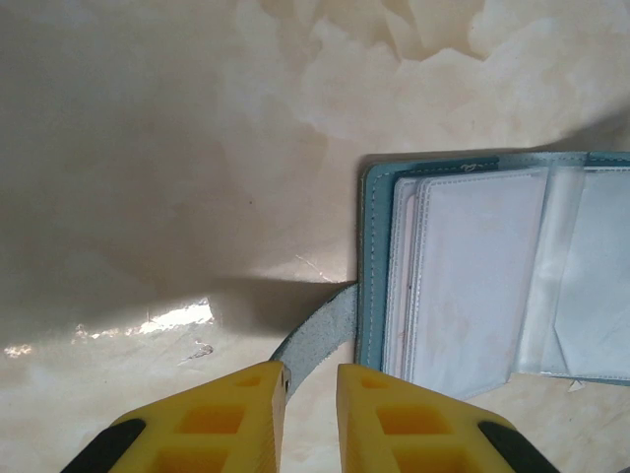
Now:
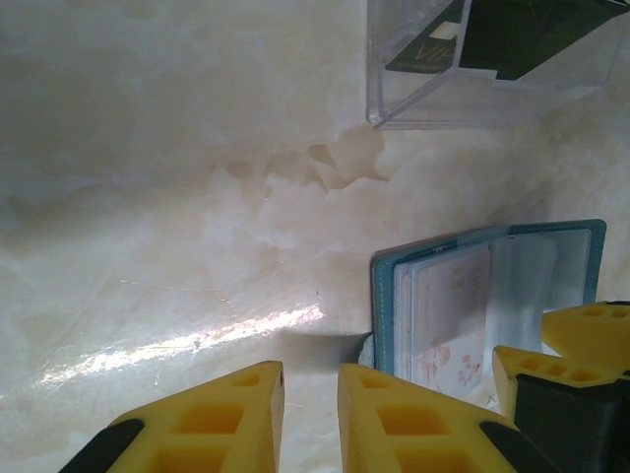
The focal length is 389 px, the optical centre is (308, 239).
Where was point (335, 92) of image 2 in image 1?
out of view
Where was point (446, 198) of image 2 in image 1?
[557, 100]
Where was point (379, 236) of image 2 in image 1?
[464, 141]
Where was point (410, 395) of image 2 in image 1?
on the gripper
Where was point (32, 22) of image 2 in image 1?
out of view
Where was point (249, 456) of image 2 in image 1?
on the gripper
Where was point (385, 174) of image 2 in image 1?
[480, 49]
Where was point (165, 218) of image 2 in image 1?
[165, 63]
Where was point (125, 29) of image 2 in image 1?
out of view
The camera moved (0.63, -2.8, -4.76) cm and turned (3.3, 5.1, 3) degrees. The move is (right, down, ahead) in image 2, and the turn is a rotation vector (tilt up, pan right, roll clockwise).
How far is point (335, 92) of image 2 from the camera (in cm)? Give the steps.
Match in image 1: out of view, so can't triangulate
Estimated depth ≈ 16.3 cm
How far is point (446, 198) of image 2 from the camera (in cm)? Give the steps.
Match in image 1: (557, 100)
Lens distortion: small
With the camera's turn undone = (557, 100) rotated by (-3.3, -5.1, -3) degrees = (500, 120)
Shift in y = 120 - 198 = -78 px
Pixels from centre = 120 - 239 = -119 px
Depth = (focal length × move down - pixels from centre × move ahead) / shift = (389 × (-2.8) - (-119) × (-4.76)) / (-78) = (-1089.2 - 566.44) / (-78) = -1655.64 / (-78) = 21.2 cm
